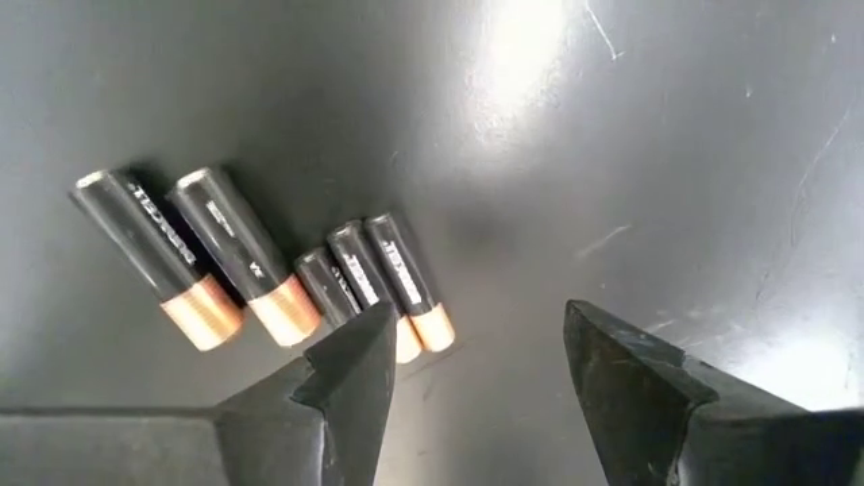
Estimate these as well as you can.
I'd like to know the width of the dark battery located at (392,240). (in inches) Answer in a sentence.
Measured across, the dark battery located at (392,240) comes to 0.4 in.
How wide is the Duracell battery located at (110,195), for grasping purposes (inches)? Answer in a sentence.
The Duracell battery located at (110,195) has a width of 0.5 in.
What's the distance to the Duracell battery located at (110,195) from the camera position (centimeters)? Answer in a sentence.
The range from the camera to the Duracell battery located at (110,195) is 10.3 cm.
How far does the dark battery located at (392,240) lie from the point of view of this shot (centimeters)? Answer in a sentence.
From where the picture was taken, the dark battery located at (392,240) is about 12.1 cm away.
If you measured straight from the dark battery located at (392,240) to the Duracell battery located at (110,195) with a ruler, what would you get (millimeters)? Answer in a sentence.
A string stretched from the dark battery located at (392,240) to the Duracell battery located at (110,195) would measure 68 mm.
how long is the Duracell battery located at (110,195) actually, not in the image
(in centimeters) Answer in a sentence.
A ruler laid along the Duracell battery located at (110,195) would read about 5.1 cm.
